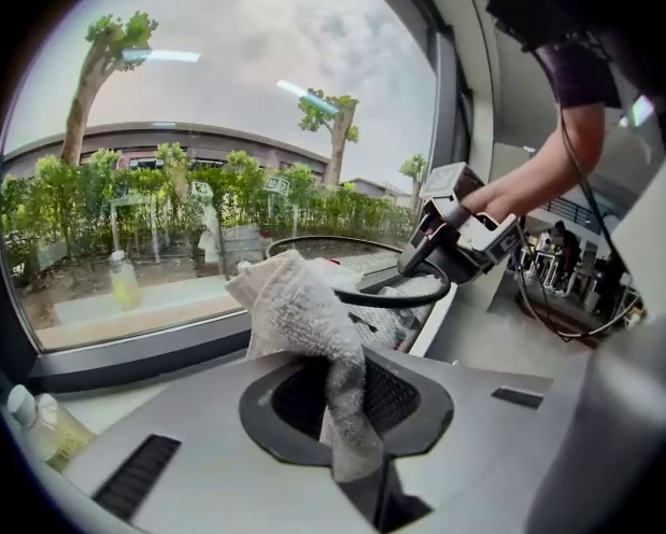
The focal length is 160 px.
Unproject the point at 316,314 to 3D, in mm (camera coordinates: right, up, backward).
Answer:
(-8, -25, -81)

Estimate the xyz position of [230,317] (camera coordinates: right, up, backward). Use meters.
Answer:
(-0.222, -0.108, -0.313)

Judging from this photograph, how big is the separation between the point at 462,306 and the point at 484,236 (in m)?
1.643

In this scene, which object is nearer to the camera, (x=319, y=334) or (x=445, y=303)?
(x=319, y=334)

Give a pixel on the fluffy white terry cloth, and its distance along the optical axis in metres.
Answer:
[297, 315], 0.080 metres

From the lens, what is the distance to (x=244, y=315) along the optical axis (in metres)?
0.327

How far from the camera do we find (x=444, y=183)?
181mm

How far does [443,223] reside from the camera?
0.602ft

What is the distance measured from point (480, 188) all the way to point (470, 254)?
0.094 m

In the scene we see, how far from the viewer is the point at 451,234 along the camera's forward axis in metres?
0.188

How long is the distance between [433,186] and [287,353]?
0.870 ft

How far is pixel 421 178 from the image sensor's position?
29.36 inches

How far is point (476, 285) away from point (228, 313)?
1.859m

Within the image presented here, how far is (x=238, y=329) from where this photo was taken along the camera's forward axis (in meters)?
0.285

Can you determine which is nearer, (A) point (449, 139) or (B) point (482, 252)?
(B) point (482, 252)

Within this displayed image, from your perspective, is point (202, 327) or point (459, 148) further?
point (459, 148)

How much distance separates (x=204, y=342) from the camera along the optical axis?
23.5 centimetres

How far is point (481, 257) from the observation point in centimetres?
16.0
